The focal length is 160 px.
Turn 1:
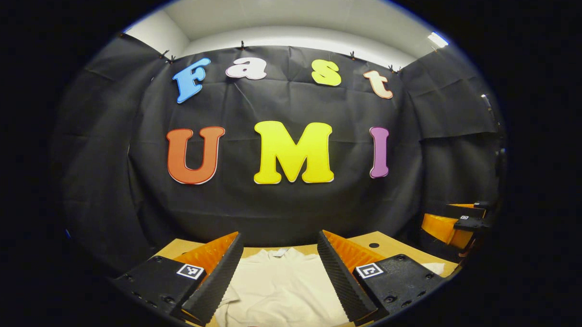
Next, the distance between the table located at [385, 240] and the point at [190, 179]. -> 101.4 cm
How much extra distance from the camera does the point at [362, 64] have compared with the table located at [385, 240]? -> 24.7 cm
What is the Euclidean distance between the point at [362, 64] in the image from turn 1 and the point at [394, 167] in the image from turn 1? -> 86.7 cm
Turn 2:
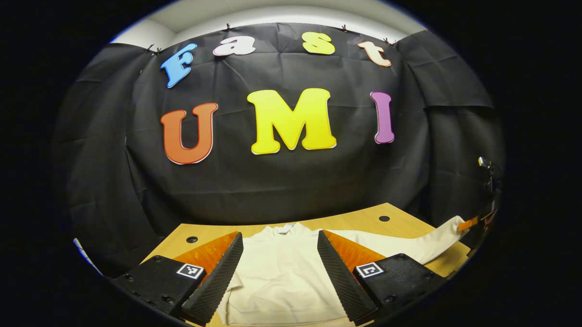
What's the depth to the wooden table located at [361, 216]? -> 61.8 cm
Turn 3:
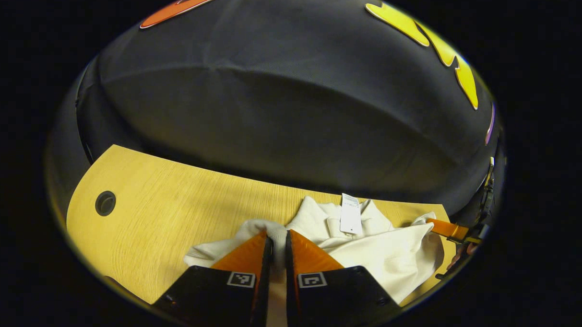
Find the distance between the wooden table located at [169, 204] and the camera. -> 14.5 cm
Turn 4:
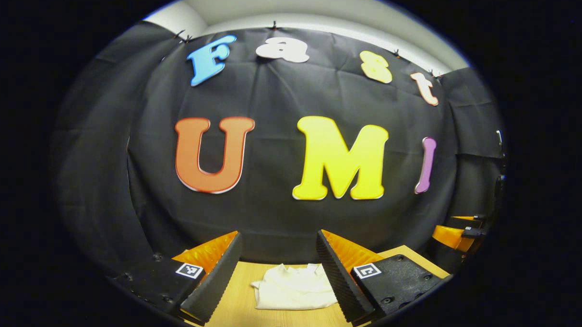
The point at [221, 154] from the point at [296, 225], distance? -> 35.5 cm
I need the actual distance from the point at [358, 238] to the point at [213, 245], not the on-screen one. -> 57.5 cm
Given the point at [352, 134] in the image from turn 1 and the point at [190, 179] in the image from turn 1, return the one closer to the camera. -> The point at [190, 179] in the image from turn 1
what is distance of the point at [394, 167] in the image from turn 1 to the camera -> 74.4 cm
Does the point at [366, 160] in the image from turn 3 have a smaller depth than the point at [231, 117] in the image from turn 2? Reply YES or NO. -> YES
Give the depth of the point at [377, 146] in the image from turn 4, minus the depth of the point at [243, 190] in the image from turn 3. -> 26.6 cm
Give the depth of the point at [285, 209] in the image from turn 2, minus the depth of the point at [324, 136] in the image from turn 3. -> 43.8 cm
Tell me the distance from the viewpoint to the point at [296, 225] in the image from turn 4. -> 46.4 cm
